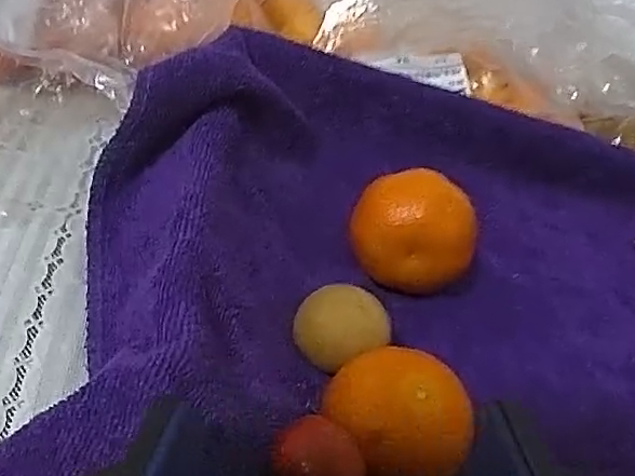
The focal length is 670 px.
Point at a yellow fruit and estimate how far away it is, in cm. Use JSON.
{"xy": [339, 323], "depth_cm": 18.3}
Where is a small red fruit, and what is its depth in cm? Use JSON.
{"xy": [315, 460], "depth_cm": 14.0}
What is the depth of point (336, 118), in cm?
27.7
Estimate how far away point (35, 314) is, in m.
0.180
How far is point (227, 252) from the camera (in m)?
0.183
